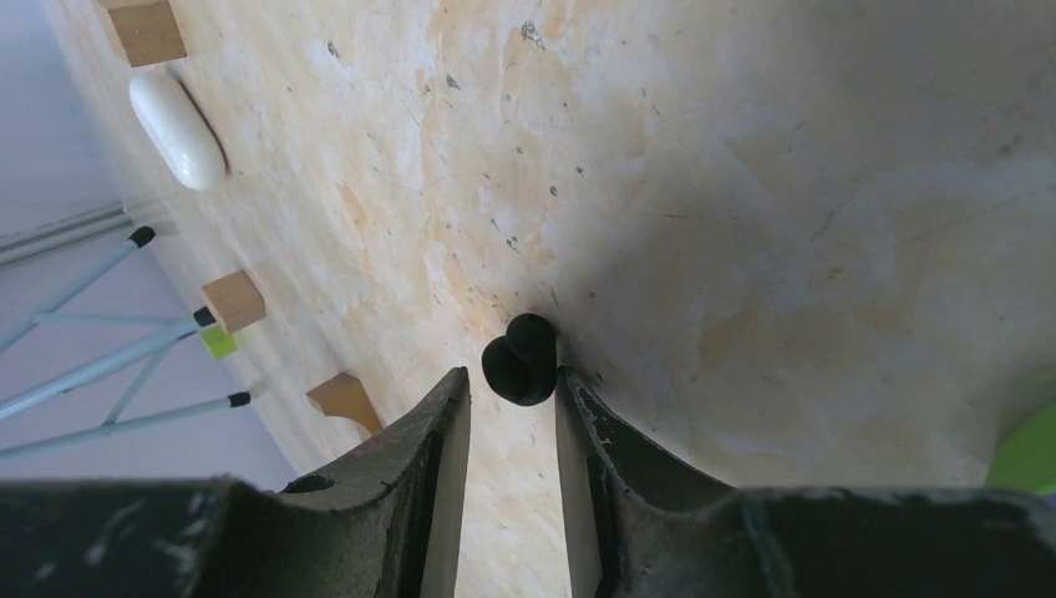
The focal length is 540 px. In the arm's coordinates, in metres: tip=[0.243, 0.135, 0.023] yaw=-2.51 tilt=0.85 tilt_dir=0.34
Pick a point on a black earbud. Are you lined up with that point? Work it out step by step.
Black earbud: at (518, 360)
Spot straight below the gripper: (514, 376)
Gap right in the image ≈ 0.001 m
Gap up in the image ≈ 0.006 m
Image right, in the arm's axes = (cos(yaw), sin(yaw)) = (cos(-2.51), sin(-2.51)) = (-0.807, -0.590)
Image up, in the arm's axes = (-sin(yaw), cos(yaw)) = (0.590, -0.807)
Move = gap right · image right + gap up · image up = 0.001 · (-0.807, -0.590) + 0.006 · (0.590, -0.807) = (0.003, -0.005) m
New position = tip + move = (0.243, 0.135) + (0.003, -0.005) = (0.246, 0.130) m
Distance to move = √(0.003² + (-0.005)²) = 0.006 m
Lined up (within 0.02 m)? 0.006 < 0.02, so yes
